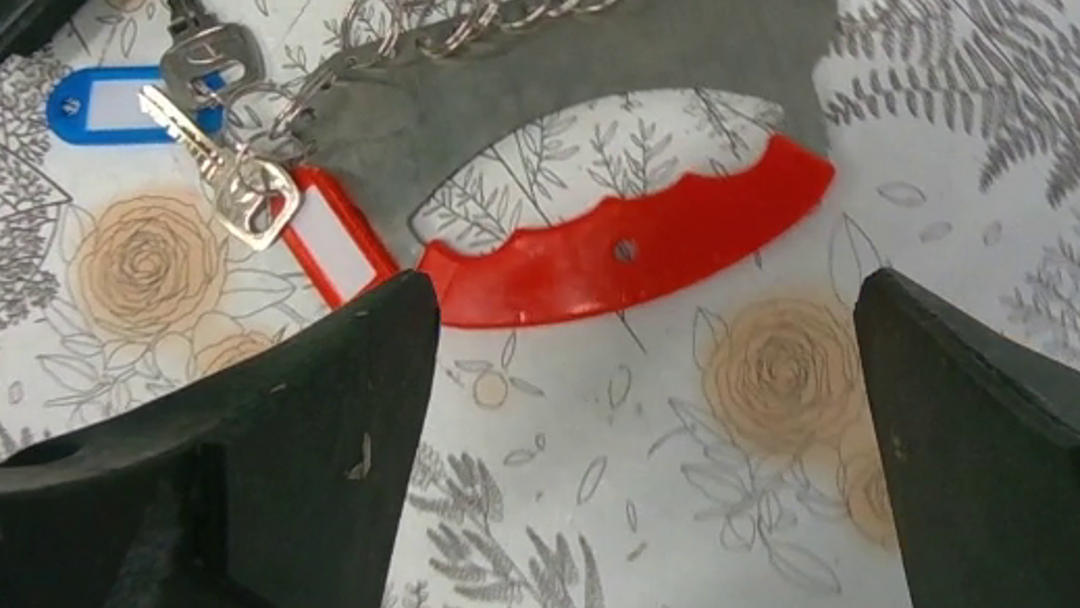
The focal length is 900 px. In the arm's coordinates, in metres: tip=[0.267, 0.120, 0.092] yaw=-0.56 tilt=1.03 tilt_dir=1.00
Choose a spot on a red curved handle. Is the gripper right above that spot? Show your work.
Red curved handle: pixel (587, 267)
Going straight down, the gripper lands at: (646, 302)
Gap right in the picture ≈ -0.015 m
Gap up in the picture ≈ 0.009 m
Picture right, in the arm's axes = (cos(yaw), sin(yaw)) = (cos(-0.56), sin(-0.56)) = (0.847, -0.531)
Picture up, in the arm's axes = (-sin(yaw), cos(yaw)) = (0.531, 0.847)
Move = gap right · picture right + gap up · picture up = -0.015 · (0.847, -0.531) + 0.009 · (0.531, 0.847) = (-0.008, 0.016) m
Target = tip + move = (0.267, 0.120) + (-0.008, 0.016) = (0.259, 0.136) m
Distance to move = √((-0.008)² + 0.016²) = 0.018 m
Lined up (within 0.02 m)? 0.018 < 0.02, so yes
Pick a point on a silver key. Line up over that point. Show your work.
Silver key: pixel (215, 48)
Going straight down, the gripper lands at: (646, 302)
Gap right in the picture ≈ -0.118 m
Gap up in the picture ≈ 0.069 m
Picture right, in the arm's axes = (cos(yaw), sin(yaw)) = (cos(-0.56), sin(-0.56)) = (0.847, -0.531)
Picture up, in the arm's axes = (-sin(yaw), cos(yaw)) = (0.531, 0.847)
Move = gap right · picture right + gap up · picture up = -0.118 · (0.847, -0.531) + 0.069 · (0.531, 0.847) = (-0.063, 0.121) m
Target = tip + move = (0.267, 0.120) + (-0.063, 0.121) = (0.204, 0.241) m
Distance to move = √((-0.063)² + 0.121²) = 0.136 m
Lined up to begin with (within 0.02 m)? 0.136 ≥ 0.02, so no
